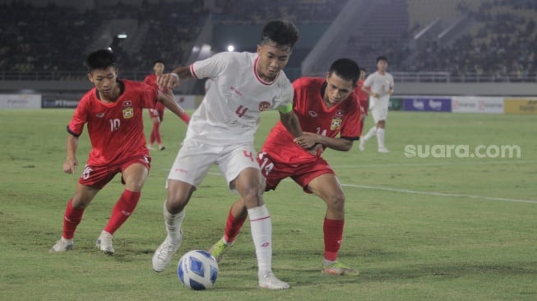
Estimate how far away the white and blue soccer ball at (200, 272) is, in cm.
1242.2
